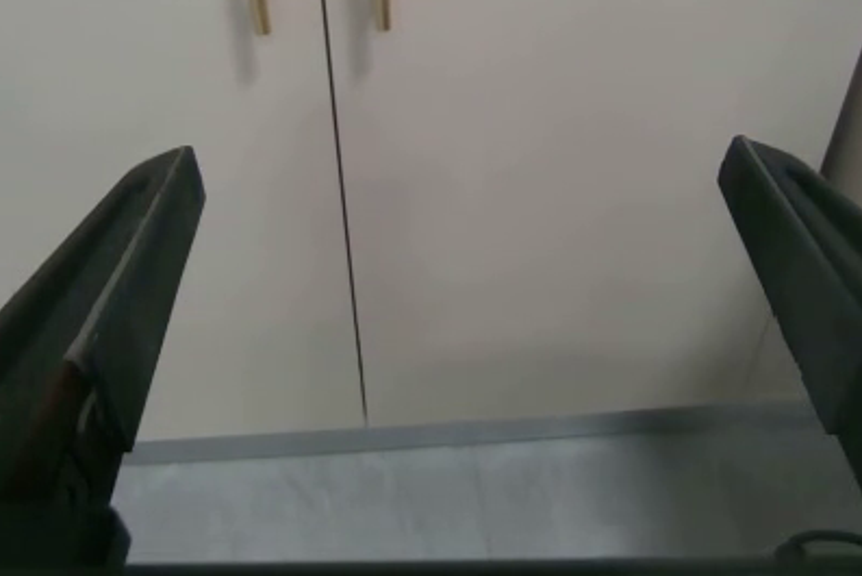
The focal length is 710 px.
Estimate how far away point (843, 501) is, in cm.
77.1
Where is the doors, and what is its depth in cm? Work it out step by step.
Location: (589, 59)
Endpoints: (339, 110), (837, 110)
Apparent size = 837 − 339 = 498 px
True size ≈ 39.4 cm
Distance = focal length × true size / apparent size = 710 × 39.4 / 498 = 56.2 cm
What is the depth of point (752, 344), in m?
0.708
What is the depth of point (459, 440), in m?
0.824
